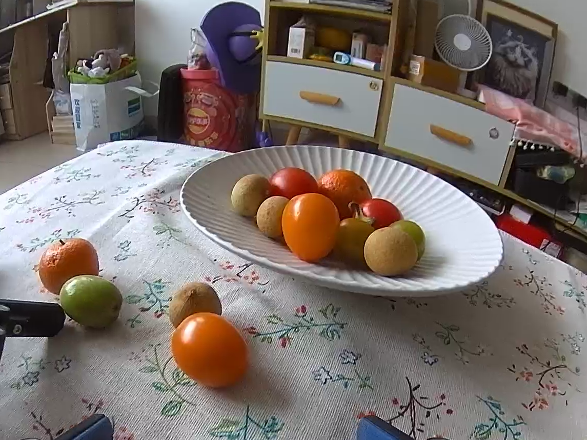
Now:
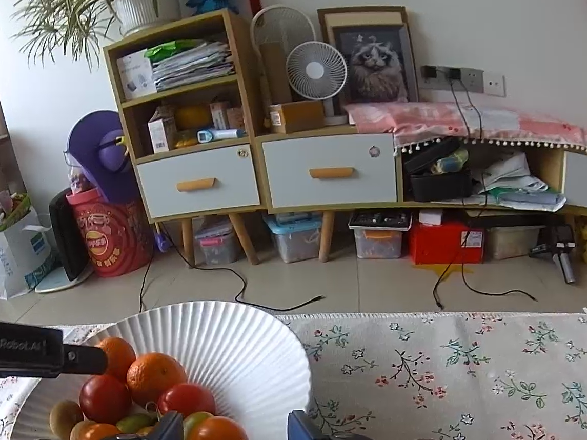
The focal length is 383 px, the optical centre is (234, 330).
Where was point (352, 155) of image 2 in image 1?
[473, 128]
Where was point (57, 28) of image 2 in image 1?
out of view
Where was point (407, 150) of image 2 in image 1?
[523, 145]
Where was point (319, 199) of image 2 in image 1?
[429, 154]
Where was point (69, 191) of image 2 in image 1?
[184, 66]
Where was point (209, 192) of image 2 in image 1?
[330, 109]
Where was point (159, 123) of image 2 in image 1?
[301, 31]
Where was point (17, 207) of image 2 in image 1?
[124, 67]
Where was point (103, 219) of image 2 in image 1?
[212, 100]
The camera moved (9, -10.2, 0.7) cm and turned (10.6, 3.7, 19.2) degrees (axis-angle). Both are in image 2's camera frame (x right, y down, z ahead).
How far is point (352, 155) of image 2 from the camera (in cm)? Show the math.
In image 1: (473, 128)
Lens distortion: too large to triangulate
Estimated depth ≈ 91.1 cm
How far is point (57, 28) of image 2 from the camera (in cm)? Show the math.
In image 1: out of view, so can't triangulate
Estimated depth ≈ 89.0 cm
